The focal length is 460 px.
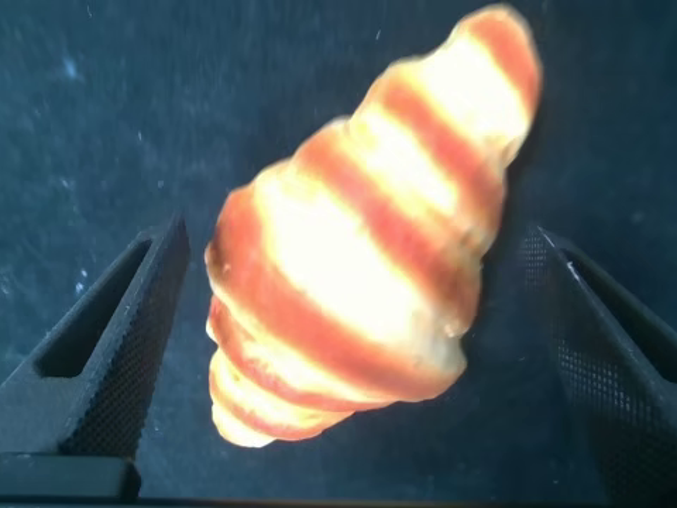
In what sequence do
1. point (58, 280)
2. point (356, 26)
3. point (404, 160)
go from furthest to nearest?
point (58, 280) → point (356, 26) → point (404, 160)

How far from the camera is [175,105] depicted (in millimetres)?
147

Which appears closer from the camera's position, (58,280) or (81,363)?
(81,363)

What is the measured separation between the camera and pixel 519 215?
0.15 metres

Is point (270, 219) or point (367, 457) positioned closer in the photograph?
point (270, 219)

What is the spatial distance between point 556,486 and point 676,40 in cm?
15.8

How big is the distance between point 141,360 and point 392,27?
117mm

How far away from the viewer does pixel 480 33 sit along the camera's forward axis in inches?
4.76

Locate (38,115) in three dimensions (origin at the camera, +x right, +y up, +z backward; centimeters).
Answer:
(-10.0, 4.6, -14.8)

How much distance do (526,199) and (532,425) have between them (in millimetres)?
85

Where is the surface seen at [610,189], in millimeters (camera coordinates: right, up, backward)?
(87, 20, -150)

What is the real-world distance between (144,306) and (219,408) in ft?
0.21

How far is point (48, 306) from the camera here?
16.9cm

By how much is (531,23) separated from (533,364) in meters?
0.11

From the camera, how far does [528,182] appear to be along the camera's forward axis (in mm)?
150

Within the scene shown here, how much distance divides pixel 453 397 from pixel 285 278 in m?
0.09

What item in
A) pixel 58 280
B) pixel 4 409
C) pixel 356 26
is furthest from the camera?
pixel 58 280

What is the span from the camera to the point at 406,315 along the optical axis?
0.379 feet

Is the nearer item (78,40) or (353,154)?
(353,154)

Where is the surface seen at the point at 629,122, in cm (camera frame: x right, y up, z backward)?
(8.9, 4.1, -14.4)

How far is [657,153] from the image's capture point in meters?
0.15

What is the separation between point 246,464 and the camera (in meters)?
0.18

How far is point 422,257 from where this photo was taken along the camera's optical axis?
11.5 cm
